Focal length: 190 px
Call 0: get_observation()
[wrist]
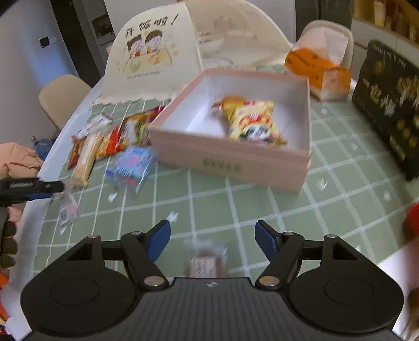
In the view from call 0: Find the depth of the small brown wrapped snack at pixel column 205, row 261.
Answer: 18.0 centimetres
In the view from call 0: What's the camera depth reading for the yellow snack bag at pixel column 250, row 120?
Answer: 27.1 centimetres
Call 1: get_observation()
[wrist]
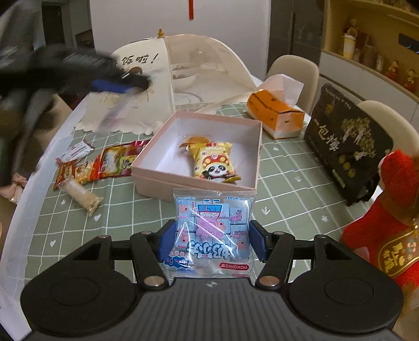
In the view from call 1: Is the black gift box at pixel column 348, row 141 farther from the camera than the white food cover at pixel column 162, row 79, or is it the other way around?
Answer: the white food cover
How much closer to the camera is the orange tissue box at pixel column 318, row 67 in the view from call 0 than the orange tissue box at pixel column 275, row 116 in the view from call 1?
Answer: 11.5 centimetres
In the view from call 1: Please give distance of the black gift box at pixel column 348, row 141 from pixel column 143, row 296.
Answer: 39.3 centimetres
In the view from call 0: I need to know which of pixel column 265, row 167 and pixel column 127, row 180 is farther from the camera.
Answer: pixel column 127, row 180
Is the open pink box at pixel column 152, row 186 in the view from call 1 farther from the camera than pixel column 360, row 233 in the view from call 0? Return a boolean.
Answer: true
